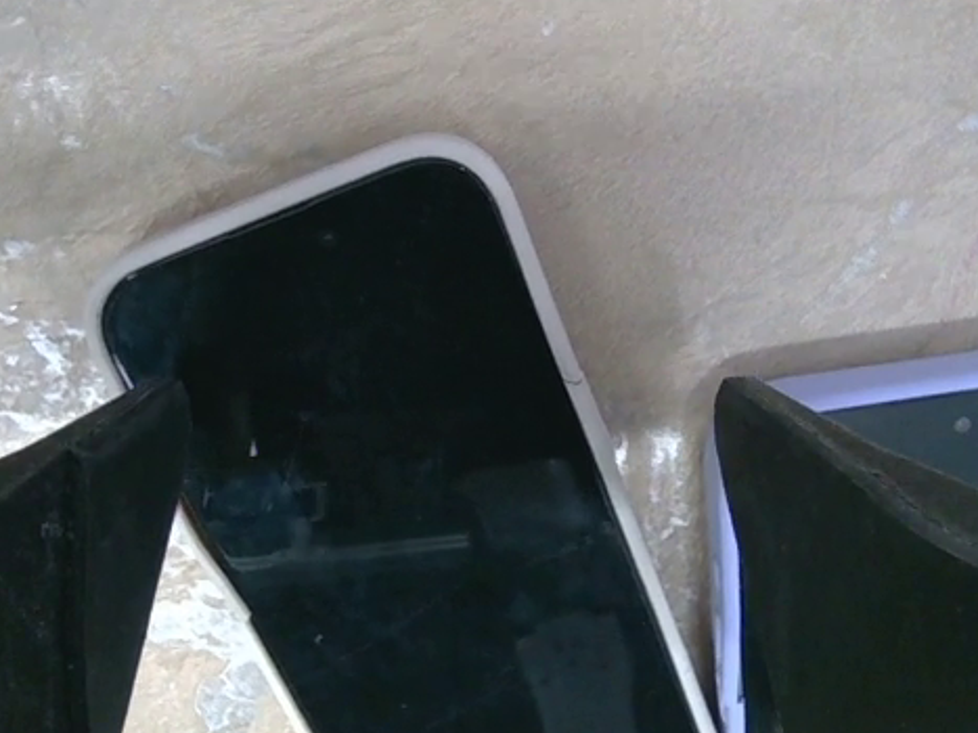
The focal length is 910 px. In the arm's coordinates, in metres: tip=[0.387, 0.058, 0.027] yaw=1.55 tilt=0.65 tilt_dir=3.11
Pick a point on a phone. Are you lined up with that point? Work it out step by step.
Phone: at (409, 516)
Going straight down, the gripper lands at: (451, 382)
Gap right in the picture ≈ -0.007 m
Gap up in the picture ≈ -0.025 m
Picture right, in the arm's axes = (cos(yaw), sin(yaw)) = (cos(1.55), sin(1.55)) = (0.021, 1.000)
Picture up, in the arm's axes = (-sin(yaw), cos(yaw)) = (-1.000, 0.021)
Move = gap right × picture right + gap up × picture up = -0.007 × (0.021, 1.000) + (-0.025) × (-1.000, 0.021) = (0.025, -0.008) m
Goal = tip + move = (0.387, 0.058) + (0.025, -0.008) = (0.412, 0.050) m
Distance to move = √(0.025² + (-0.008)²) = 0.026 m
Lined up (within 0.02 m)? 0.026 ≥ 0.02, so no
